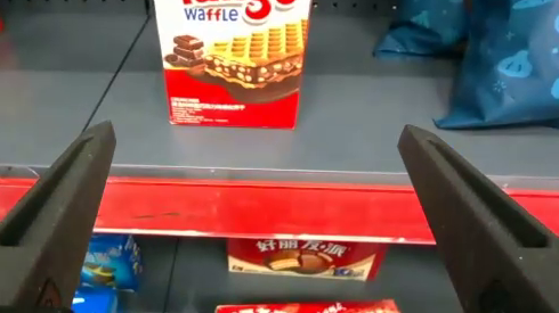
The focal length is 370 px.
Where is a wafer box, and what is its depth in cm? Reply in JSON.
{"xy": [235, 33], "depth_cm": 26.4}
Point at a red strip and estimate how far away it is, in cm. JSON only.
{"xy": [248, 209], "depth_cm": 26.4}
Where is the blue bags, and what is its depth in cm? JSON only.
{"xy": [510, 33], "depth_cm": 27.1}
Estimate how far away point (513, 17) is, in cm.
26.9
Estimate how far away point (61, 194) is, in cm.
9.1
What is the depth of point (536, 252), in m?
0.07
